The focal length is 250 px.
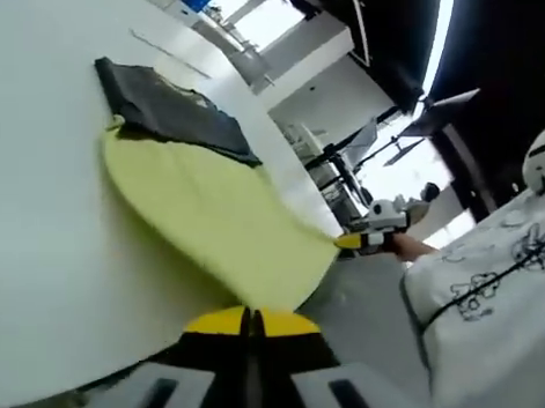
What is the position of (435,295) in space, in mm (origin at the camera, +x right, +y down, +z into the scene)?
(177, 95, 206)

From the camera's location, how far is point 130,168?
0.197m

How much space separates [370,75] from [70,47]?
18.922 feet

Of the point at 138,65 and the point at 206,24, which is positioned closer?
the point at 138,65

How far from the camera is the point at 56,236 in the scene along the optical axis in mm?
118

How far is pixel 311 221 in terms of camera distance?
25.25 inches

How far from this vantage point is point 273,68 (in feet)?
13.675

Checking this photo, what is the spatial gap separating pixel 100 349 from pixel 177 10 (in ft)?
8.910

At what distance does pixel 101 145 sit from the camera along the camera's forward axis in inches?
7.58

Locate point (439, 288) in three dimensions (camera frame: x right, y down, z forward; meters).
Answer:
(0.182, 0.089, 0.208)

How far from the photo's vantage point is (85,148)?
0.173 meters

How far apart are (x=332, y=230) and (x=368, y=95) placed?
5.028 meters

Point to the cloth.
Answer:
[206,213]

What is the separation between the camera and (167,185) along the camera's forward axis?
0.727 feet

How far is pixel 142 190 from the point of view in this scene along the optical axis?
0.196 m

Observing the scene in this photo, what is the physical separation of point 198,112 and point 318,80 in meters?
5.515

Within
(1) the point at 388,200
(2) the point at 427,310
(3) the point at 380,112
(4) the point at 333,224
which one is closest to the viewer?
(2) the point at 427,310

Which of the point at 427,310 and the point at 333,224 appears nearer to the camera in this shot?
the point at 427,310

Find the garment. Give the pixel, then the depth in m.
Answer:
(166, 111), 0.280 m
